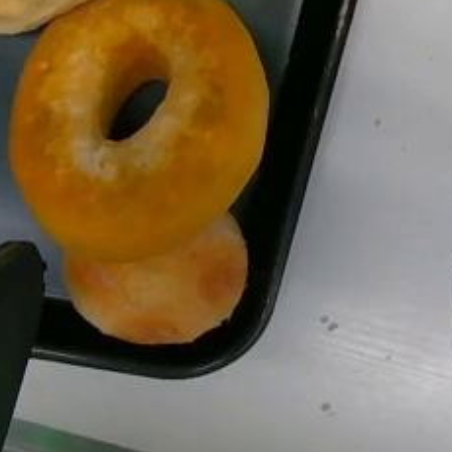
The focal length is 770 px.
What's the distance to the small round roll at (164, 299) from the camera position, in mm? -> Somewhere near 278 mm.
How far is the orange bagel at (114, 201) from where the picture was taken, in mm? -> I'd estimate 235 mm.
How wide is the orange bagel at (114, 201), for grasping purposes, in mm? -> Something like 88 mm.
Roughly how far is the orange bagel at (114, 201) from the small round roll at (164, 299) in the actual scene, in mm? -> Around 56 mm, point to point.
